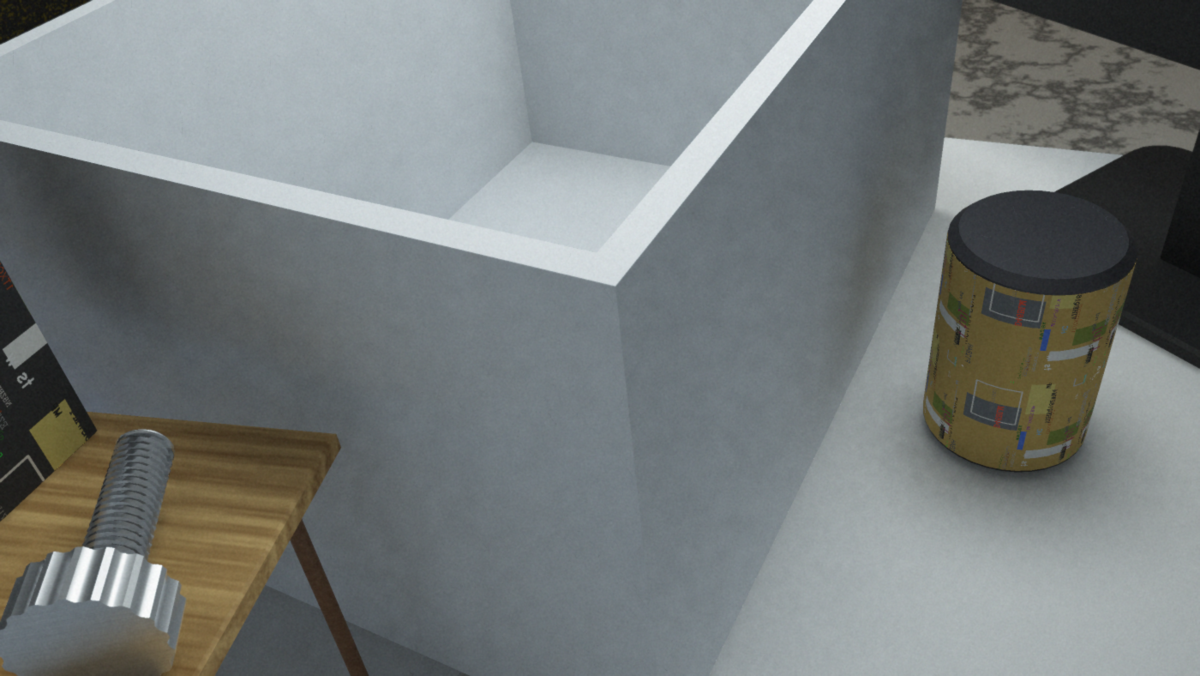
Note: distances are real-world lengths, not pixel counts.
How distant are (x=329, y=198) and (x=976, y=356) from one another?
0.935 ft

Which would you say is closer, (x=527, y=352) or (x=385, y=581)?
(x=527, y=352)

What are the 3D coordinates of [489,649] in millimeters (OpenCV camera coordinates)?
(-42, 119, 390)

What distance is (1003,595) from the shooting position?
41.9cm

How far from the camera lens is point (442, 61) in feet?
2.079

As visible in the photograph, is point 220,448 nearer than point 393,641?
Yes

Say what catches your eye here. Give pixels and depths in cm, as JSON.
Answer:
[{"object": "bolt", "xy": [104, 588], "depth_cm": 22.8}]

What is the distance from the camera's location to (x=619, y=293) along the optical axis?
24.1cm

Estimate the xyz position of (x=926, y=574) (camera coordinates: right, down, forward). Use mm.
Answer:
(138, 100, 431)

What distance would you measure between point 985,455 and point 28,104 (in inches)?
16.99

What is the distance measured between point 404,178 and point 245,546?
14.96 inches

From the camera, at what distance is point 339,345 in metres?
0.310

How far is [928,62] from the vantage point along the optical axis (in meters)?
0.511

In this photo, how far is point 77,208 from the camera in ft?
1.096

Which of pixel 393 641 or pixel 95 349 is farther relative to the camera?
pixel 393 641

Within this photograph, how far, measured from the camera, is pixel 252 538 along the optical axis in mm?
282

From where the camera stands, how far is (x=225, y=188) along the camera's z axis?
29.3 cm

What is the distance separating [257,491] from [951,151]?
1.794 feet
